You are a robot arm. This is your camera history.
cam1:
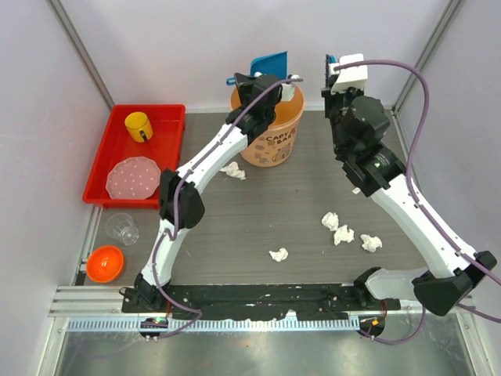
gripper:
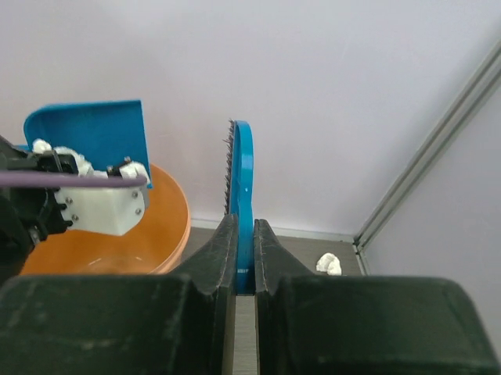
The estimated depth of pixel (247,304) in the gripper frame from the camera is 0.598 meters.
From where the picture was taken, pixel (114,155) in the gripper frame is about 0.355 meters away.
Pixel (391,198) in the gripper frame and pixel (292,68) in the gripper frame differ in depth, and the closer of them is pixel (292,68) in the gripper frame.
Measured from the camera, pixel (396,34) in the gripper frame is 0.470 meters away.
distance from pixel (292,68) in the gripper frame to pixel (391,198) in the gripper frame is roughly 0.381 meters
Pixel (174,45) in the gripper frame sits 0.467 meters from the camera.
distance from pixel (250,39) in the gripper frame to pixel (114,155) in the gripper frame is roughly 0.271 meters
